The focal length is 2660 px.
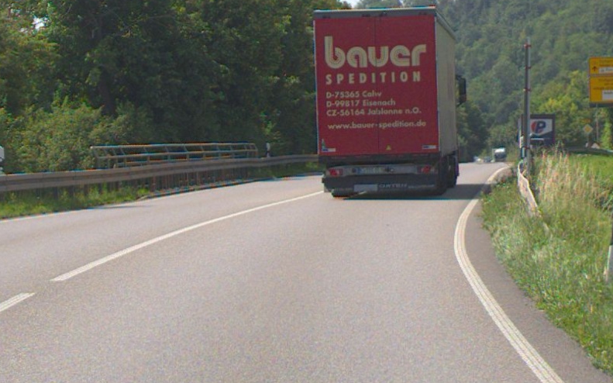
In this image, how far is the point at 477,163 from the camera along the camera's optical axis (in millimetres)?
65622

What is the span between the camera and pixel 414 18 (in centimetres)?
5421

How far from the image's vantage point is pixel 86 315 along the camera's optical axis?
19718mm

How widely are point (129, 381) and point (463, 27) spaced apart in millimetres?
39656

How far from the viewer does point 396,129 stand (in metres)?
54.4

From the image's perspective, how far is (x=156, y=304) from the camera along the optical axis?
20845 millimetres

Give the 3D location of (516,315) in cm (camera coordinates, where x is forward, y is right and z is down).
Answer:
(2001, 158, 92)

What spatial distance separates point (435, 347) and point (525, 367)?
136cm

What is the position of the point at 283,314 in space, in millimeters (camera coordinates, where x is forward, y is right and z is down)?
(19976, -172, 918)

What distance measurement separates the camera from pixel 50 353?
651 inches

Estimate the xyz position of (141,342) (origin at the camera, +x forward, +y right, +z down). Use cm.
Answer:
(1742, -108, 98)

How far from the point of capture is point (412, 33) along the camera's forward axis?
54.3m

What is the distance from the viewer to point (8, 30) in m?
56.4

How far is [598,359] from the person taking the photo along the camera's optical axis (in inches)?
645
